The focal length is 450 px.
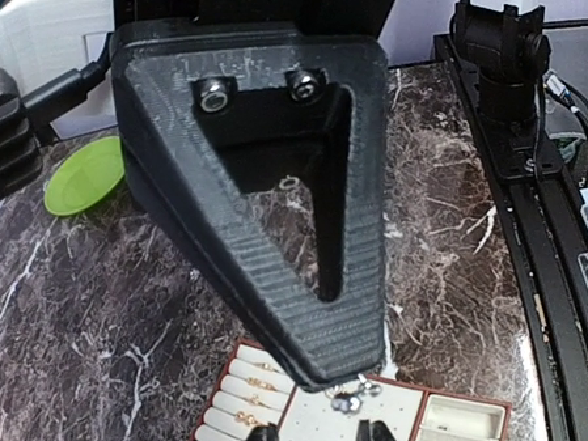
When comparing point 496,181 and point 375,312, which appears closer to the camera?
point 375,312

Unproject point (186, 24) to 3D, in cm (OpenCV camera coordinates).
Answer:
(-2.5, -4.4, 9.3)

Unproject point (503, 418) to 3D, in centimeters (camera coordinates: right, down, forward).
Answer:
(13.6, 13.1, 25.4)

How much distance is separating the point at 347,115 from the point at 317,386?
5.9cm

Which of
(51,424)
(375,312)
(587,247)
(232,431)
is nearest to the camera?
(375,312)

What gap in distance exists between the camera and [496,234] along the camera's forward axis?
37.1cm

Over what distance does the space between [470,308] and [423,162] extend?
0.570 ft

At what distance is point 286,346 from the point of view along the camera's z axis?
0.267 ft

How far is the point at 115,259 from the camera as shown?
18.91 inches

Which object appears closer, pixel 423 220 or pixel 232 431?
pixel 232 431

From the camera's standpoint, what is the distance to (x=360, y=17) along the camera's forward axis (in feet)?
0.332

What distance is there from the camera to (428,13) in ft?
1.908

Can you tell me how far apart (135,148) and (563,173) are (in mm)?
418

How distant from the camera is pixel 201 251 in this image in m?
0.093

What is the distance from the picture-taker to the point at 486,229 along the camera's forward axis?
37.8 cm

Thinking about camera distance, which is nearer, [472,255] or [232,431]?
[232,431]

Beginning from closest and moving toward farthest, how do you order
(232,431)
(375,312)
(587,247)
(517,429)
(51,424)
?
(375,312)
(517,429)
(232,431)
(587,247)
(51,424)

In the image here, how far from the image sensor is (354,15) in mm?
100

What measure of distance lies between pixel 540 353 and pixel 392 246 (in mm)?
161

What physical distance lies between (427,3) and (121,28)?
593 millimetres

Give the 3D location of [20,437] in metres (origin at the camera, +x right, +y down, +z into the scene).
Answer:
(-0.274, 0.218, 0.357)

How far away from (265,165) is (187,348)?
30.9 cm

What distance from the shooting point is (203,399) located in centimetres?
34.6
